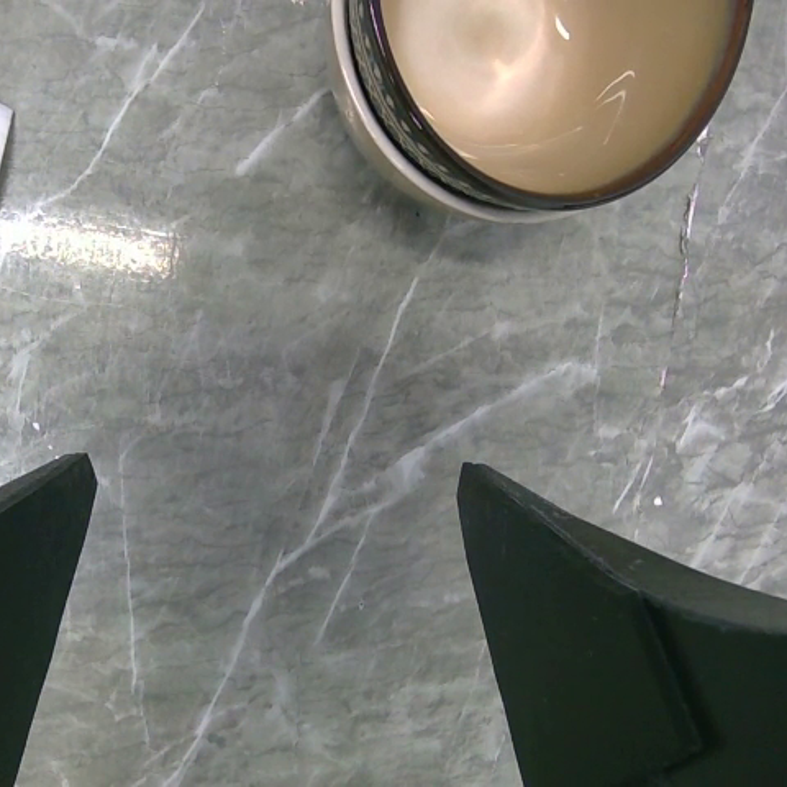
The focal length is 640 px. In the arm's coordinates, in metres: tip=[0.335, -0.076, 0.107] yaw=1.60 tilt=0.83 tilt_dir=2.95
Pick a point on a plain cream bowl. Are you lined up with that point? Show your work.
Plain cream bowl: at (373, 140)
Where the gripper would land if it went straight down: (227, 424)
Error right in the image ≈ 0.034 m
Error up in the image ≈ 0.088 m
Image right, in the arm's axes = (cos(yaw), sin(yaw)) = (cos(1.60), sin(1.60)) = (-0.029, 1.000)
Image up, in the arm's axes = (-sin(yaw), cos(yaw)) = (-1.000, -0.029)
Move = error right × image right + error up × image up = 0.034 × (-0.029, 1.000) + 0.088 × (-1.000, -0.029) = (-0.089, 0.031) m
Target = tip + move = (0.335, -0.076) + (-0.089, 0.031) = (0.246, -0.045) m
Length of the move = √((-0.089)² + 0.031²) = 0.094 m
Lined up (within 0.02 m)? 0.094 ≥ 0.02, so no
